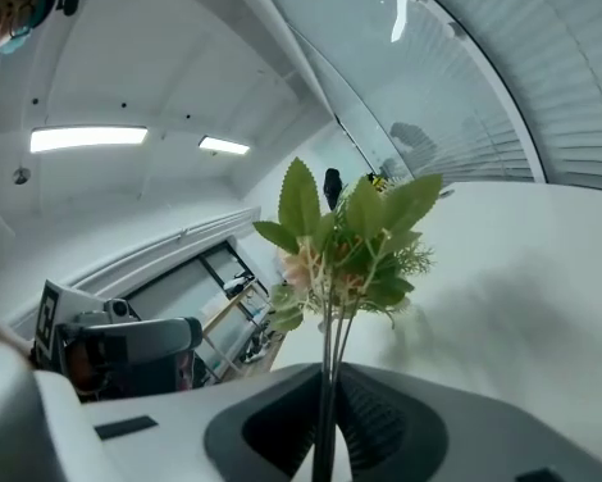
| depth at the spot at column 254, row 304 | 3.60 metres |
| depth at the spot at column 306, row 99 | 4.06 metres |
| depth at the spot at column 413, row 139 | 0.82 metres |
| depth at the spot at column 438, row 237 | 0.32 metres |
